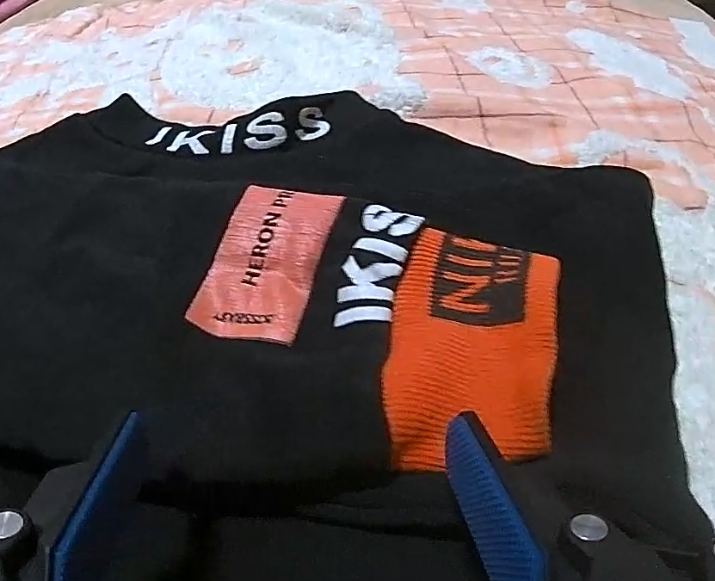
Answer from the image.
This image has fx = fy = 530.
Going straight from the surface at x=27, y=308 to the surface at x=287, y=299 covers 9.8 centimetres.
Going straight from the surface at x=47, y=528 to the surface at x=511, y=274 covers 14.9 centimetres.
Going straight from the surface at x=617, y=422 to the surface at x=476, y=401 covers 4.6 centimetres.
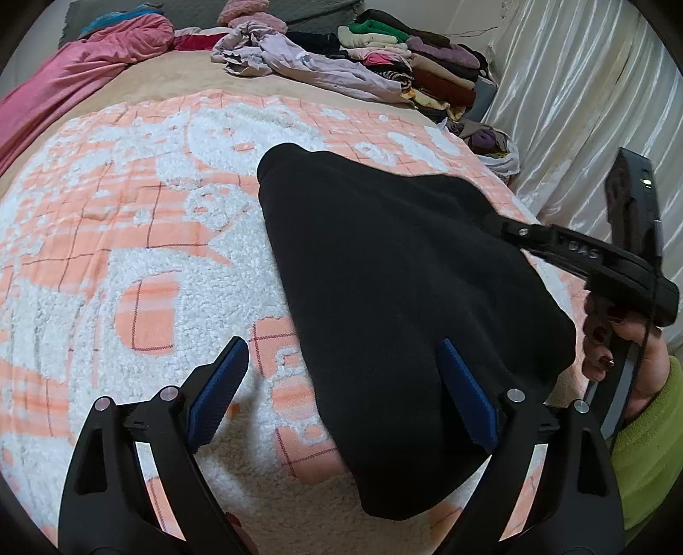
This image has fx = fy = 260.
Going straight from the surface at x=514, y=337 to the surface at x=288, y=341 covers 14.8 centimetres.
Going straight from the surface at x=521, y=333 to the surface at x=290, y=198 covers 18.4 centimetres.
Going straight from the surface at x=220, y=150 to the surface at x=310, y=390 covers 26.5 centimetres.
